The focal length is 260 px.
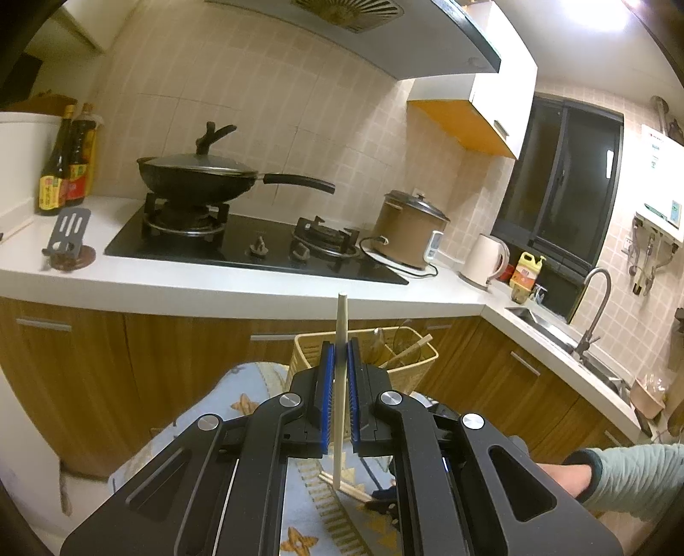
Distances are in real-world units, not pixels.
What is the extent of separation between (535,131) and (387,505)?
2067mm

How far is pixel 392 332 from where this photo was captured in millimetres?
359

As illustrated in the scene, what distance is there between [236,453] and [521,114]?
1.544 m

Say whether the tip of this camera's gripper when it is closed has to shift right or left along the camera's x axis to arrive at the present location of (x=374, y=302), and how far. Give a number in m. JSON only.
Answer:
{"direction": "right", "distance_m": 0.070}

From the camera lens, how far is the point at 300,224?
742mm

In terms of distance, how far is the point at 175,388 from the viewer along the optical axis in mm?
412

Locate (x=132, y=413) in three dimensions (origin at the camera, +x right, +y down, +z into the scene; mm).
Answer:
(-445, 278, 375)

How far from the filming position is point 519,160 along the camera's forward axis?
133.7 cm

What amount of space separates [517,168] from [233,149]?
1.694 meters

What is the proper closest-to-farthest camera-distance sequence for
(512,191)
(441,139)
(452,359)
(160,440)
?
1. (160,440)
2. (452,359)
3. (441,139)
4. (512,191)

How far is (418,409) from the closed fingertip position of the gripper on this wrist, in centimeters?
6.5

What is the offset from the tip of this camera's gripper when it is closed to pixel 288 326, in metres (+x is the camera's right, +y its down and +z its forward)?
(-0.097, 0.045, 0.340)

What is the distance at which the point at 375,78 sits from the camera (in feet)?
2.797

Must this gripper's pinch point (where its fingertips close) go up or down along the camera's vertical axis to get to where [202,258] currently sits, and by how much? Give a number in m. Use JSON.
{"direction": "up", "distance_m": 0.079}

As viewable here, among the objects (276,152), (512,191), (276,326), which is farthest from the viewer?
(512,191)

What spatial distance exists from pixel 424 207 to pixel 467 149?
0.797m

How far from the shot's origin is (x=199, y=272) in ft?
1.275

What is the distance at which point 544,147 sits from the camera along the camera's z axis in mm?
1162

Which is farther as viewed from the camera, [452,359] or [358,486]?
[452,359]

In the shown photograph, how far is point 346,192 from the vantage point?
3.500ft

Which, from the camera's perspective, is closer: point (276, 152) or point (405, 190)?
point (276, 152)

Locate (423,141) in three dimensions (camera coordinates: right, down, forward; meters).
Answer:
(0.408, -0.703, 1.123)

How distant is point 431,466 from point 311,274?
1.676ft

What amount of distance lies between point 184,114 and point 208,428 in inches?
37.03

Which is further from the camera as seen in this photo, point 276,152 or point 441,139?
point 441,139

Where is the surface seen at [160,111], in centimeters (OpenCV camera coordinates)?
(-58.6, -55.5, 56.1)

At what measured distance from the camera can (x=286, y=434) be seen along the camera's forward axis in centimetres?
6.5
